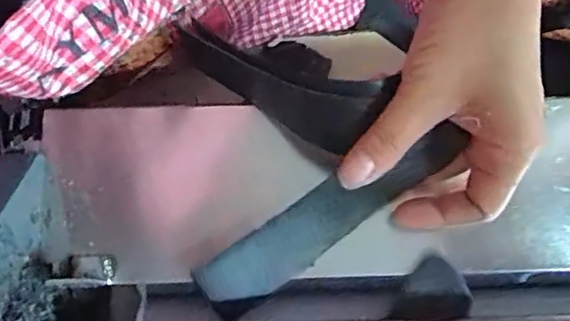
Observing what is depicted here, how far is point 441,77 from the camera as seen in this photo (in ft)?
0.873

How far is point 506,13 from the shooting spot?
25.5cm

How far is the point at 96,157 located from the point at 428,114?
219mm

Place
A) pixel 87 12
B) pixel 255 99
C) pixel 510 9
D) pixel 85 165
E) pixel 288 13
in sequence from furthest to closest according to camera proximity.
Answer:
1. pixel 288 13
2. pixel 85 165
3. pixel 255 99
4. pixel 510 9
5. pixel 87 12

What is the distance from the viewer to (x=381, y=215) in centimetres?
33.0

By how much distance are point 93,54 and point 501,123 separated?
0.601 feet

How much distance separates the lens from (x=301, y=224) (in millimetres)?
316

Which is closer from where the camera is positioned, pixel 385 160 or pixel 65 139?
pixel 385 160

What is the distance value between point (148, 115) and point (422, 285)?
20.0 centimetres

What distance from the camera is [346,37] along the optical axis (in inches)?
22.53

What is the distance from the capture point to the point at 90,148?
0.378m

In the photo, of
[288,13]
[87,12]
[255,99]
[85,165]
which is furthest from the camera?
[288,13]

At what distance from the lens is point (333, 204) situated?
0.317 meters

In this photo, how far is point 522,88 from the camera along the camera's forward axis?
0.871 feet

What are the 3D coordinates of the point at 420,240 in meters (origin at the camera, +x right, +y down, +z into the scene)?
(0.076, 0.045, 0.328)

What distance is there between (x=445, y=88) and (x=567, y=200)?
0.118 metres

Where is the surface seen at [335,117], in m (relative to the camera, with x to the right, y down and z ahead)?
(0.026, -0.022, 0.298)

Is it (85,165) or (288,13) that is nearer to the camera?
(85,165)

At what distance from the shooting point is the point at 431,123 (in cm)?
27.4

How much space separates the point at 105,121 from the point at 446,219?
217 millimetres

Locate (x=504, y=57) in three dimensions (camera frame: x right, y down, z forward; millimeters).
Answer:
(97, -46, 260)

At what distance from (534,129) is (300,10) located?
0.913 feet

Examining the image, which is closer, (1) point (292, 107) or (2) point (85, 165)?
(1) point (292, 107)
